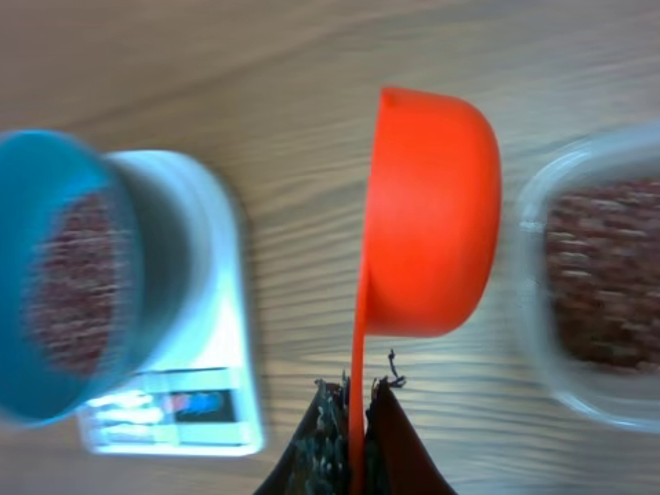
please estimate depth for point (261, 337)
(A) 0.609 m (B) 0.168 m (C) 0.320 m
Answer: C
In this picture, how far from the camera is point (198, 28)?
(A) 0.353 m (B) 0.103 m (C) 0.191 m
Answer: A
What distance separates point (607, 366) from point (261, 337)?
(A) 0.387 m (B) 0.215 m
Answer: B
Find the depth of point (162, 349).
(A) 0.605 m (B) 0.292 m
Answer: B
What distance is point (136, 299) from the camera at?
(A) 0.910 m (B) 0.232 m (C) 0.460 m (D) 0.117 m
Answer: B
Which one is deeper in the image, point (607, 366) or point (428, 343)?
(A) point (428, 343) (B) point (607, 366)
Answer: A
